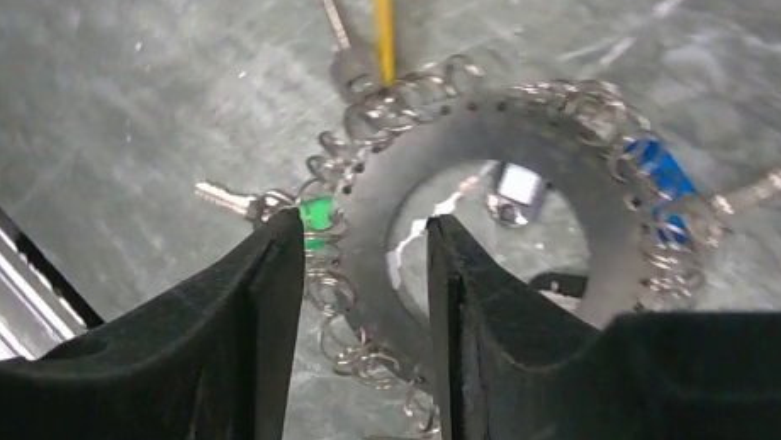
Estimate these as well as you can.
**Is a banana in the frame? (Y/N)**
N

